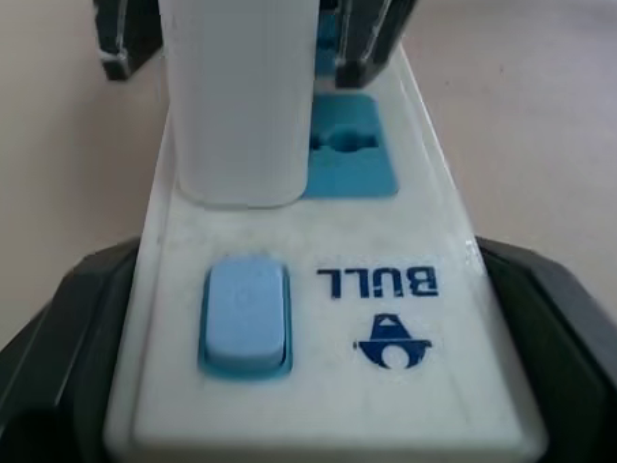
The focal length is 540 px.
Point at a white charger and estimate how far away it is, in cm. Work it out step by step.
Pixel: (236, 41)
Opposite edges: (164, 45), (315, 45)
Size in pixels = 315 - 164 = 151 px
Physical size ≈ 2.2 cm
Depth = focal length · physical size / size in pixels = 540 · 2.2 / 151 = 7.9 cm
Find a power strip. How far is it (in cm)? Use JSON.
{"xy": [352, 334], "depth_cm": 7.6}
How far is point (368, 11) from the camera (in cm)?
7.5
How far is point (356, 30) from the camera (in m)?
0.075
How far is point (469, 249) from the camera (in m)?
0.086
